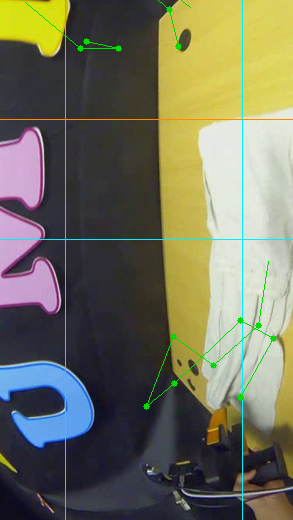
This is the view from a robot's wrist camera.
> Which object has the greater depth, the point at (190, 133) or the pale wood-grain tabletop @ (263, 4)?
the point at (190, 133)
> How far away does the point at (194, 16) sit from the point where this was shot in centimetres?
approx. 32.4cm
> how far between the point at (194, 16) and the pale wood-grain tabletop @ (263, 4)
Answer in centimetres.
approx. 20.9cm
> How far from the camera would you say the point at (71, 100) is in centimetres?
approx. 42.3cm
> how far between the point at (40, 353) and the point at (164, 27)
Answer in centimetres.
approx. 85.8cm
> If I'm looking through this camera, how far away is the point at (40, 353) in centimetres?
approx. 52.2cm
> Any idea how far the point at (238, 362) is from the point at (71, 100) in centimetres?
approx. 64.0cm
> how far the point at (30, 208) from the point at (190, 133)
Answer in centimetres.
approx. 39.2cm
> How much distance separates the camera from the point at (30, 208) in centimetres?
approx. 44.3cm
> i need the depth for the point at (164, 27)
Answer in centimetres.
approx. 42.9cm
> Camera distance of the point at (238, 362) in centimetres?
approx. 43.7cm
